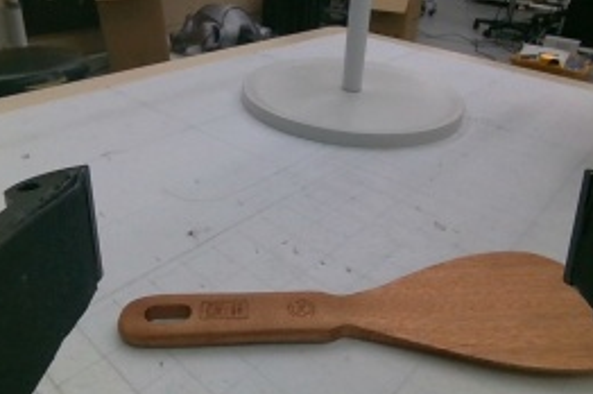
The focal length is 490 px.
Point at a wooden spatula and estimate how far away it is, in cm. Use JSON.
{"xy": [487, 309], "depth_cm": 22.8}
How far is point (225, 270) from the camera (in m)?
0.25
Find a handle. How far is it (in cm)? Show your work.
Pixel: (234, 318)
Endpoints: (118, 322), (340, 316)
Size in pixels = sqrt((340 - 118)^2 + (322 - 316)^2) = 222 px
Real size: about 9.5 cm
Depth = focal length * real size / size in pixels = 490 * 9.5 / 222 = 21.0 cm
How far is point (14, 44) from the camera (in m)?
1.82
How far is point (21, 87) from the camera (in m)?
1.10
